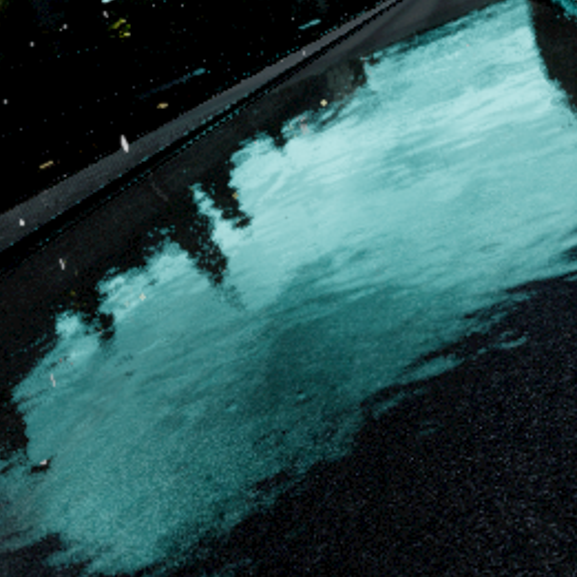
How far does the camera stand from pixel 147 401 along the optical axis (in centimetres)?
470

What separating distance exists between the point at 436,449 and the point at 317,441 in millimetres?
647

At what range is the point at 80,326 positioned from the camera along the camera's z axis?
23.1 feet

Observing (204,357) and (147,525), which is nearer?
(147,525)

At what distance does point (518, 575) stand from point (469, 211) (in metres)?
3.74

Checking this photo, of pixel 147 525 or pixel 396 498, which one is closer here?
pixel 396 498

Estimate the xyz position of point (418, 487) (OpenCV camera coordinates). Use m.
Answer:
(0.52, 0.78, 2.88)

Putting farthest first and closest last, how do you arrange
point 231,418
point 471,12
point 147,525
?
point 471,12
point 231,418
point 147,525

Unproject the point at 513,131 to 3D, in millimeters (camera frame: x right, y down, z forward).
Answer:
(2357, -1671, 7385)

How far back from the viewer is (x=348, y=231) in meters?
6.44

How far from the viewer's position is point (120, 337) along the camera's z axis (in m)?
6.20

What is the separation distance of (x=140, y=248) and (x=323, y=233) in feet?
11.8

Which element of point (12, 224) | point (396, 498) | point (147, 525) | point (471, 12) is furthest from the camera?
point (471, 12)

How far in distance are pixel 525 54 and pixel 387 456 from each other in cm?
1044

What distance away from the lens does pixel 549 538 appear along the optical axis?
2.40 metres

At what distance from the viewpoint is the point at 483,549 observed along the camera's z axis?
246 centimetres

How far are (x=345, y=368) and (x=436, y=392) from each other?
2.32ft

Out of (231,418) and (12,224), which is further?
(12,224)

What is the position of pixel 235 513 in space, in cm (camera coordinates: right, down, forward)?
(-24, 99, 319)

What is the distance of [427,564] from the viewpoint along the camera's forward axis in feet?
8.18

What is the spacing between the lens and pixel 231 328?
533 centimetres

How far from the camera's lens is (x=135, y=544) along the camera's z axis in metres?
3.27

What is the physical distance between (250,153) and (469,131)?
20.7 ft
